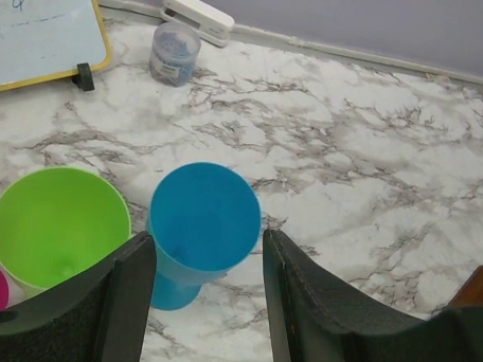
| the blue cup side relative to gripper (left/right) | left |
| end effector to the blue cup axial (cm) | 11 |
